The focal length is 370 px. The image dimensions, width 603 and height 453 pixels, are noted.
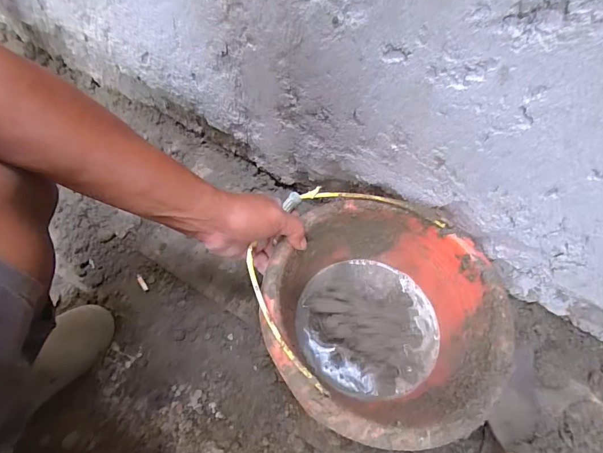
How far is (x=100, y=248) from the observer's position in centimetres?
71.1

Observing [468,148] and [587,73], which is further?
[468,148]

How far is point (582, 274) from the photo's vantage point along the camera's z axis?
1.534ft

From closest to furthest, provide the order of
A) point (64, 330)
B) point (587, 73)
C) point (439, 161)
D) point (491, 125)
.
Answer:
point (587, 73) → point (491, 125) → point (439, 161) → point (64, 330)

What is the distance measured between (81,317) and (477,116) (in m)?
0.66

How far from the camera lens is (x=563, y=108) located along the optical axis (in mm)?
329

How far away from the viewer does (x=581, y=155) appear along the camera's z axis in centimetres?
35.2

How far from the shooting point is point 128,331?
2.096ft

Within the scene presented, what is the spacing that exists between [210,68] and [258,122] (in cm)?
10.6

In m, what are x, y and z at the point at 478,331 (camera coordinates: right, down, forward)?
(0.224, 0.133, 0.461)

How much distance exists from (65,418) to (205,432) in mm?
222

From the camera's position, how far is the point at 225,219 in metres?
0.40

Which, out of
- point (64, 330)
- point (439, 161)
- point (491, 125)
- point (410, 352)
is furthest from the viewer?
point (64, 330)

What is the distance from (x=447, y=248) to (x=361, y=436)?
0.832 feet

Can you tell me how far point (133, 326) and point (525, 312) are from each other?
65.9 cm

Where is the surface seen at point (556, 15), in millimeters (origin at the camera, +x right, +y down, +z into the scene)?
(194, -160, 284)

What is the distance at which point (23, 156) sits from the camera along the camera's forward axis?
0.31 meters

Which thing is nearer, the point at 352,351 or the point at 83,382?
the point at 352,351

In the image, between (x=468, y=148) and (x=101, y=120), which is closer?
(x=101, y=120)

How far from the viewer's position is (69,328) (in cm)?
60.7

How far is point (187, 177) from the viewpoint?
0.38m

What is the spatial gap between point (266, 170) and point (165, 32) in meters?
0.28

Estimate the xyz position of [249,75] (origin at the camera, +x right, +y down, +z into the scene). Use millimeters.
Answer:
(-75, -216, 546)
